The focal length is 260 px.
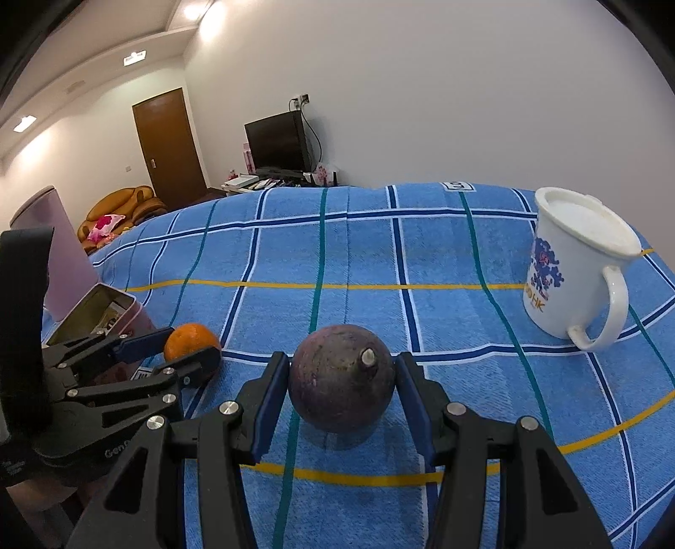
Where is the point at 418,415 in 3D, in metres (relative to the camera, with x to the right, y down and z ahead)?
(0.026, 0.041, 0.077)

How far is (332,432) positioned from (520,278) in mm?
223

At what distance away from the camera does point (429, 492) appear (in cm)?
9.6

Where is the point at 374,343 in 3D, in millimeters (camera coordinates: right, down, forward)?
(15, 22, 108)

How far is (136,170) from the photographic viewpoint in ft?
8.979

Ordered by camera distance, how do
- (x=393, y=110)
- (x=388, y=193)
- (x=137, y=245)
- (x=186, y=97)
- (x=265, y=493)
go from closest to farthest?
(x=265, y=493)
(x=388, y=193)
(x=137, y=245)
(x=393, y=110)
(x=186, y=97)

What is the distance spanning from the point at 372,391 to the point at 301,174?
68.39 inches

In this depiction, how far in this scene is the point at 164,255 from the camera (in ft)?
0.950

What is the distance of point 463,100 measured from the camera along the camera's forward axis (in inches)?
30.77

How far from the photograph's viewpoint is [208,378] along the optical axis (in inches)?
6.62

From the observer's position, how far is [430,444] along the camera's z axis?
6.3cm

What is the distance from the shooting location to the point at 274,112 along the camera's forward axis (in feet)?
5.476

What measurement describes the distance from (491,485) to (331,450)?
0.297 ft

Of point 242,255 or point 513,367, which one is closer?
point 513,367

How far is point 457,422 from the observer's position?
0.216ft

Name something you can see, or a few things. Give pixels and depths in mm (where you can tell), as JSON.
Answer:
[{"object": "white mug", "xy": [578, 270]}, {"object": "dark purple fruit", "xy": [342, 378], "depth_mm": 95}]

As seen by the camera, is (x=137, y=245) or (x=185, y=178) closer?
(x=137, y=245)

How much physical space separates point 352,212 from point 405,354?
0.185 meters
